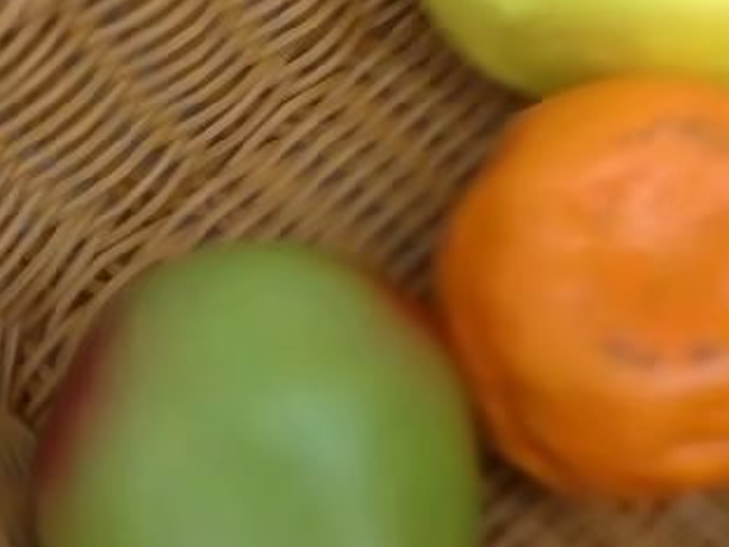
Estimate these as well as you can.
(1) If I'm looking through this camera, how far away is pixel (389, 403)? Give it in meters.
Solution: Estimated at 0.211 meters.
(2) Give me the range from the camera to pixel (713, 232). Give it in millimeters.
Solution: I'd say 219 millimeters.
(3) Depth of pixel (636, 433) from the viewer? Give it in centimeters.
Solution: It's about 21.6 centimeters away.
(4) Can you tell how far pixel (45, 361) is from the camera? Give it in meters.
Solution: I'd say 0.272 meters.
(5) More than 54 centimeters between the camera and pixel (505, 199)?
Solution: Nope
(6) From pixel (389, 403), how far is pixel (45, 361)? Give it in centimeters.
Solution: I get 8.9 centimeters.
